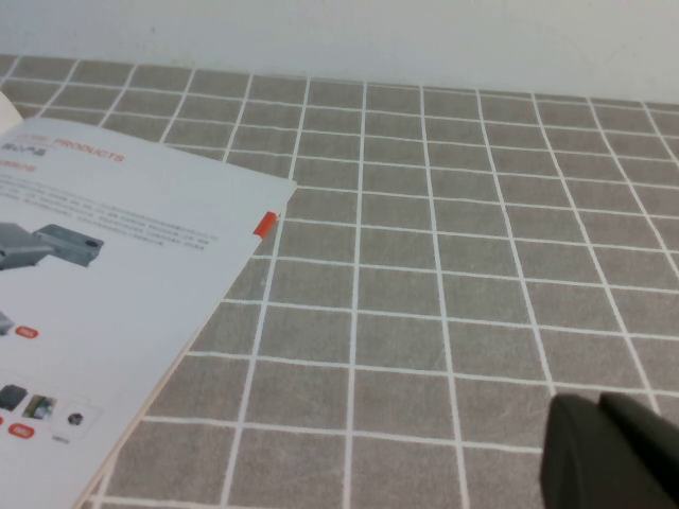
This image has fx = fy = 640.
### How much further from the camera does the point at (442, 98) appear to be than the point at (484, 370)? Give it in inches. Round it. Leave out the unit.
9

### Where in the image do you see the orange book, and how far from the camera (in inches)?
No orange book in view

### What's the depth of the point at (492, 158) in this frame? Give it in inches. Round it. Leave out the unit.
19

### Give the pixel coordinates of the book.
(107, 308)

